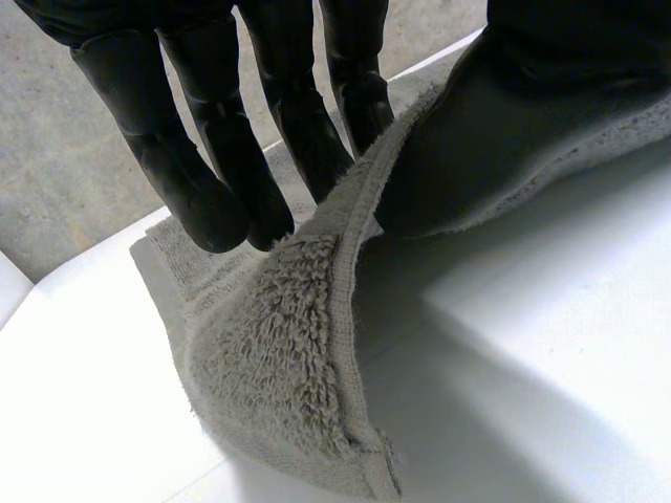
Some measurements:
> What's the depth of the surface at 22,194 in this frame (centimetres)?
I'd estimate 55.4 cm.
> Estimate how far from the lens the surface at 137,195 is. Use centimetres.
Somewhere near 60.6 cm.
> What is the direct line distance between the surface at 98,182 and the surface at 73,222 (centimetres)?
I get 6.8 cm.
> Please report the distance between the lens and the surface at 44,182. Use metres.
About 0.558 m from the camera.
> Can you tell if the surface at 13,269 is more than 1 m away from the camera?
no
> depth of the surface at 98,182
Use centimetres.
Depth: 58.2 cm.
